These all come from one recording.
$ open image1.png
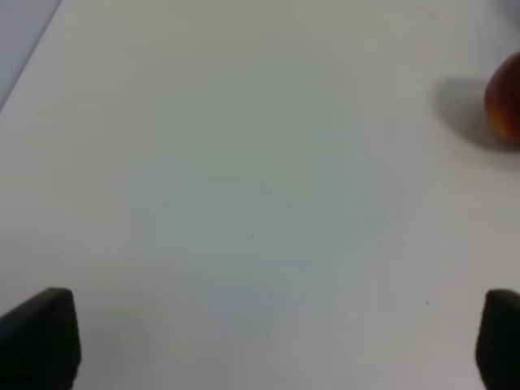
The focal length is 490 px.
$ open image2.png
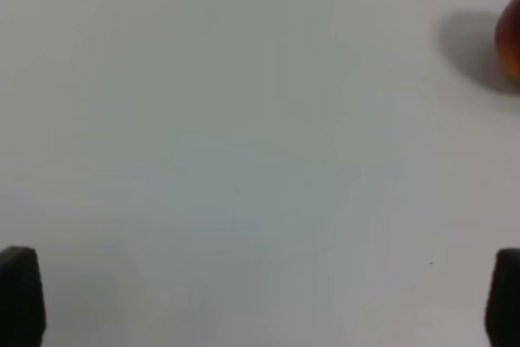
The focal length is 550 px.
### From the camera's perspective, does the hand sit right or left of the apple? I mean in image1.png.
Left

